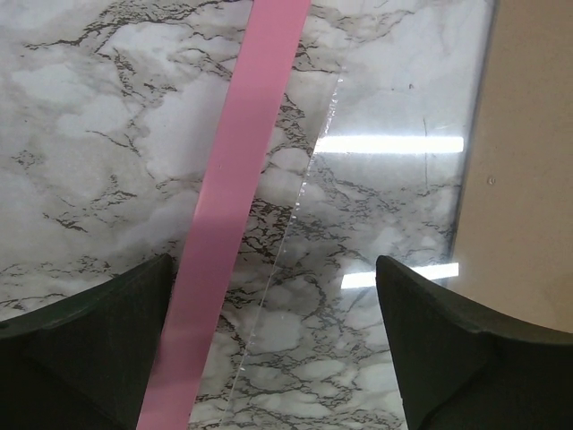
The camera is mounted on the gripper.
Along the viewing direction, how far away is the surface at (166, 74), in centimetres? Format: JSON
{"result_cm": 14.1}
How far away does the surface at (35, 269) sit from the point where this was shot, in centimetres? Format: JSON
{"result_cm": 14.2}
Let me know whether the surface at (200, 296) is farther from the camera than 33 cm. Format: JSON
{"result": false}
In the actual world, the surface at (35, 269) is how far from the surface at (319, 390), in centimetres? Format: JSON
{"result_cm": 14.1}
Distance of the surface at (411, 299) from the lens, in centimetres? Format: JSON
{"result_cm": 10.4}
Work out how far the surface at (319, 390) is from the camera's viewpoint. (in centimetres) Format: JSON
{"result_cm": 17.8}
